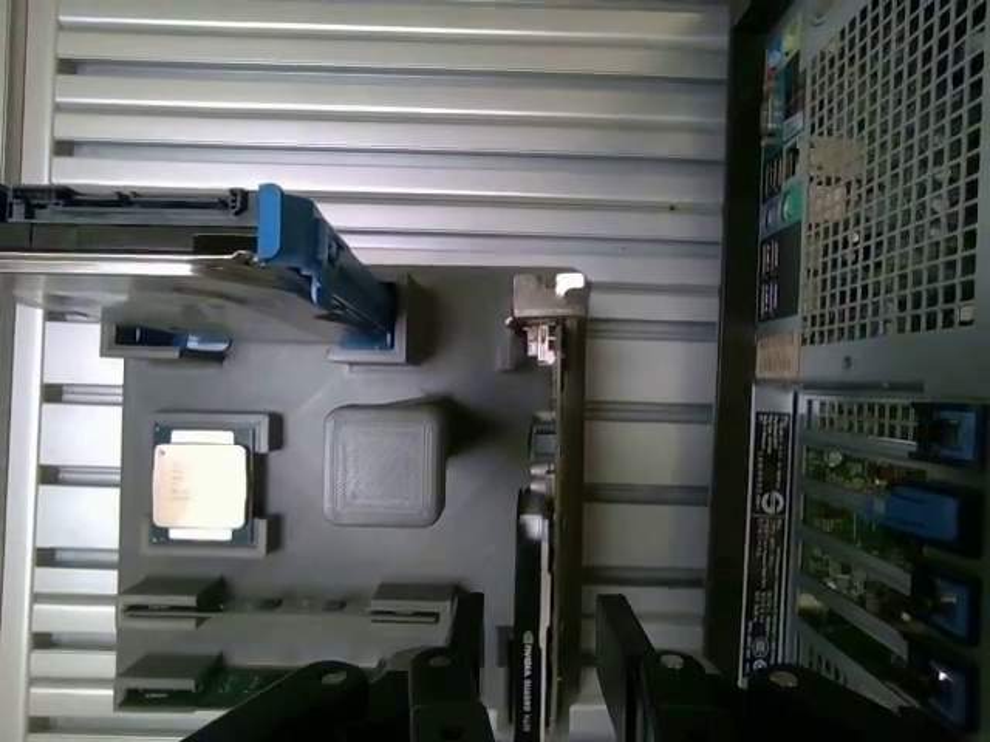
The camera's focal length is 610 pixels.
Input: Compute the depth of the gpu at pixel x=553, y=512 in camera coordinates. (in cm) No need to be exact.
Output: 22 cm
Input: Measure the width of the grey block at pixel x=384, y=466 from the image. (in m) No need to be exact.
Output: 0.03 m
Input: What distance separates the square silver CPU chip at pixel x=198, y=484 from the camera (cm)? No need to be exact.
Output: 27 cm
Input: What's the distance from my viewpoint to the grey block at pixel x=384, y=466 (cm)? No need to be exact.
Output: 14 cm
